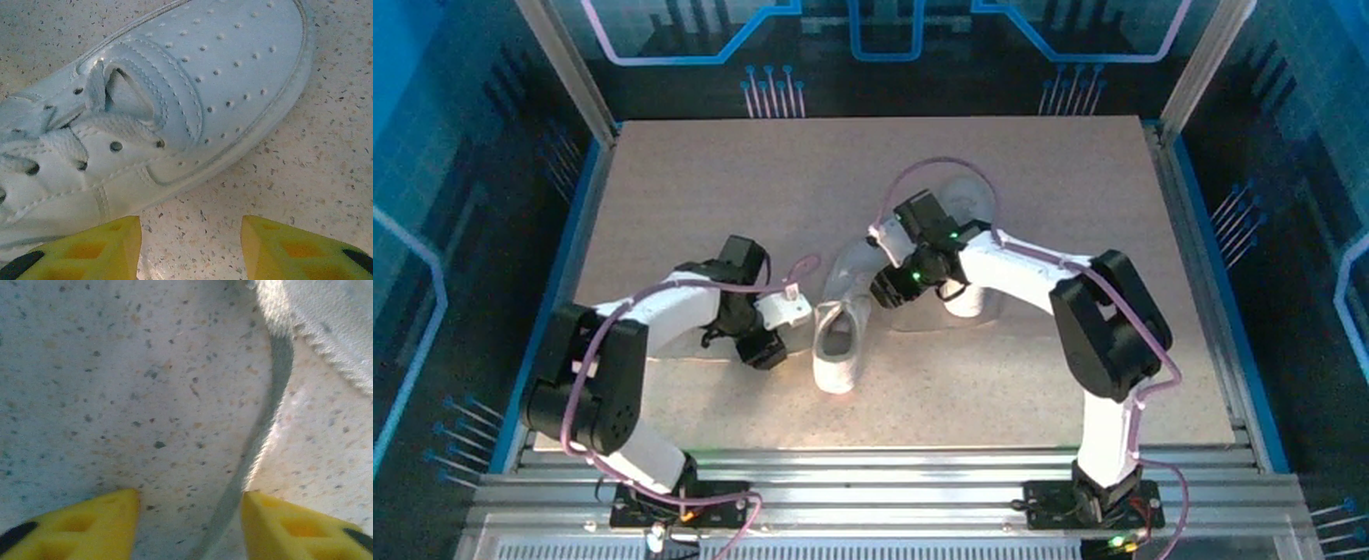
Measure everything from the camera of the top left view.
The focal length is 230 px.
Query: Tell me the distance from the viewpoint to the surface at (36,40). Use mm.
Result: I'd estimate 168 mm.
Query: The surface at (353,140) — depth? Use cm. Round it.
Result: About 13 cm from the camera.
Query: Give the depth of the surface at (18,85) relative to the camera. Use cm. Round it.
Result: Somewhere near 17 cm.
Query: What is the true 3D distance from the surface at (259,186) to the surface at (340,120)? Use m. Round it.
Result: Somewhere around 0.06 m.
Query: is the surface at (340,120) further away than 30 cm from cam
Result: no
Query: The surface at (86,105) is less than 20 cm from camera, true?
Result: yes
